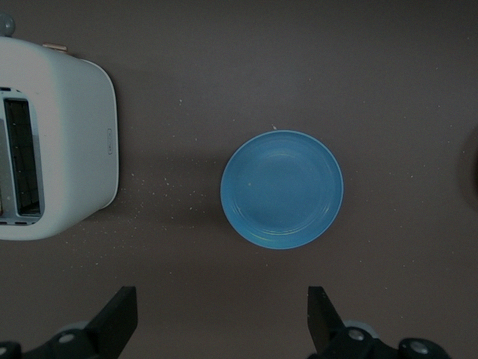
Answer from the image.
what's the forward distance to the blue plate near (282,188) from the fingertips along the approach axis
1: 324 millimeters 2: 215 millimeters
1
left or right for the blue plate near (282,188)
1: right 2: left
1
